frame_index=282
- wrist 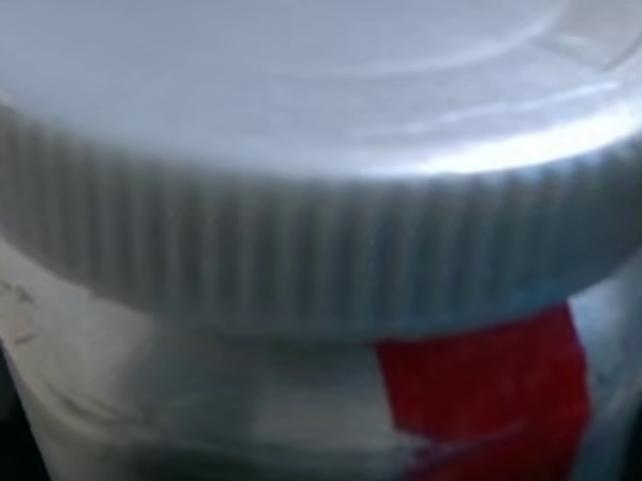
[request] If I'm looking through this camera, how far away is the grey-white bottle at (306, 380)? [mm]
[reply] Maybe 61 millimeters.
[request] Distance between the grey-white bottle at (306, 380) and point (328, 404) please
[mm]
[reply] The distance is about 2 millimeters.
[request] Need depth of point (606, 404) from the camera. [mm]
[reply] Its depth is about 70 millimeters.
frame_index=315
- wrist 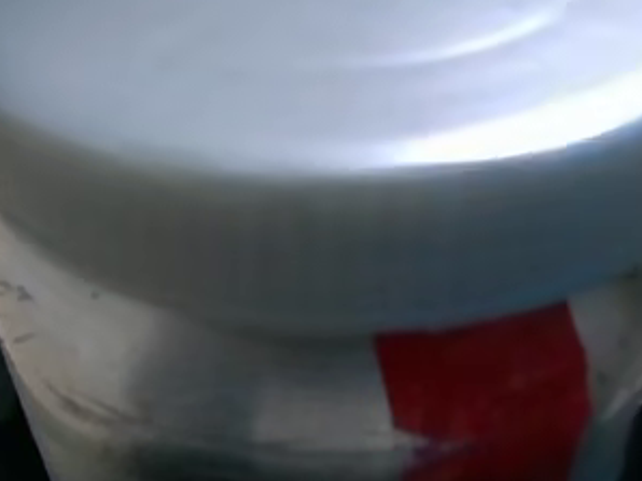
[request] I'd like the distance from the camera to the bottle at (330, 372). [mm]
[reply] Maybe 61 millimeters.
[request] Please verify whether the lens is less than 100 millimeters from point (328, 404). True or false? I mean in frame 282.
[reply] True.
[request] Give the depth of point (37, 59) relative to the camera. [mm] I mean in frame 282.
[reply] 59 millimeters from the camera.
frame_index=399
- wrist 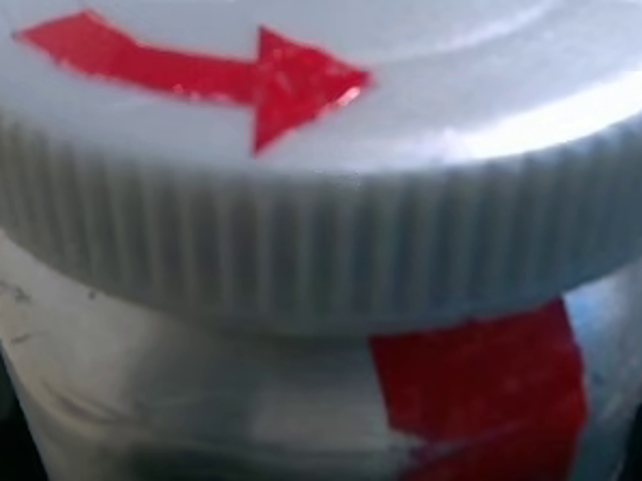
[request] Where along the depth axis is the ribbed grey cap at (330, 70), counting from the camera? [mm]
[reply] Roughly 59 millimeters from the viewpoint.
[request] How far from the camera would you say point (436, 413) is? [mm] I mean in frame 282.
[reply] That's 62 millimeters.
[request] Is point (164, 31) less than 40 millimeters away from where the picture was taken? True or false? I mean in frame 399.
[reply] False.
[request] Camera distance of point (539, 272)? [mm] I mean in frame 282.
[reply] 59 millimeters.
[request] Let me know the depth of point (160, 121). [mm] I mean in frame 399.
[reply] It's roughly 55 millimeters from the lens.
